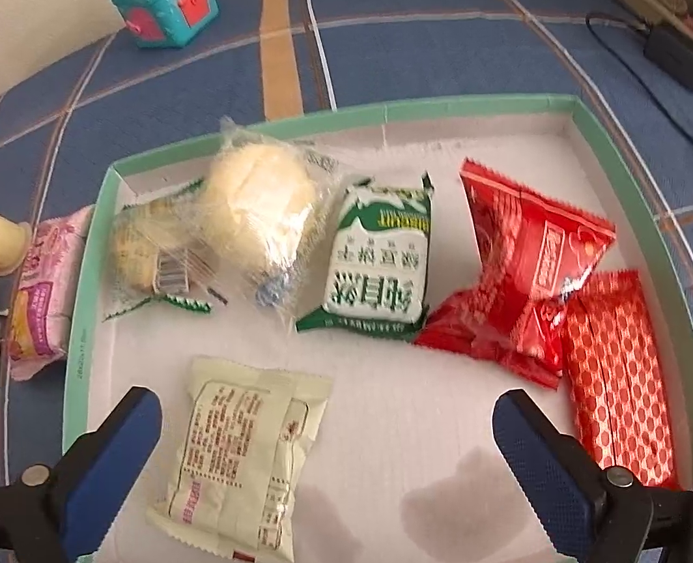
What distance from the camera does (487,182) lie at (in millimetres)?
152

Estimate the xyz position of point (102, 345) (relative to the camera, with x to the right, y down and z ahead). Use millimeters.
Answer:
(-127, 35, 181)

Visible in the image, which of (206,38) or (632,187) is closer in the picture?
(632,187)

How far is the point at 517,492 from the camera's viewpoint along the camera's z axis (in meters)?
0.14

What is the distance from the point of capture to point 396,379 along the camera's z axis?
0.556ft

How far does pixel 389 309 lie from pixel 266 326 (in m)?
0.06

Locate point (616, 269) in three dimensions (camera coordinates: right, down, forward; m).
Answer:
(0.144, -0.006, 0.178)

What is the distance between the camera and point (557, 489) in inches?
2.72

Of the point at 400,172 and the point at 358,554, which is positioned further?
the point at 400,172

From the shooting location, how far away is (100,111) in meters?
0.28

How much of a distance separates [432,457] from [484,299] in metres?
0.07

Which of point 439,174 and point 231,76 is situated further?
point 231,76

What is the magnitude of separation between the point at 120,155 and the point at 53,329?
0.15 metres

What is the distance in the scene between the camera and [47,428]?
0.564ft

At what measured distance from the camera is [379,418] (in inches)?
6.44

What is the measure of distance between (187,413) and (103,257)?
99 millimetres

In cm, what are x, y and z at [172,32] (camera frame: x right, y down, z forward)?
(-15.8, -23.1, 29.3)

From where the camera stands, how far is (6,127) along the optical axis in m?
0.31

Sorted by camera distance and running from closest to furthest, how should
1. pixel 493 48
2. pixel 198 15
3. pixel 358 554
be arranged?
pixel 358 554 < pixel 493 48 < pixel 198 15

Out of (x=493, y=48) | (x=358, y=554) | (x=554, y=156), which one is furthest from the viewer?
(x=493, y=48)

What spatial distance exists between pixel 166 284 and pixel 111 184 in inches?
3.33

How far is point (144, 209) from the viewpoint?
195 mm
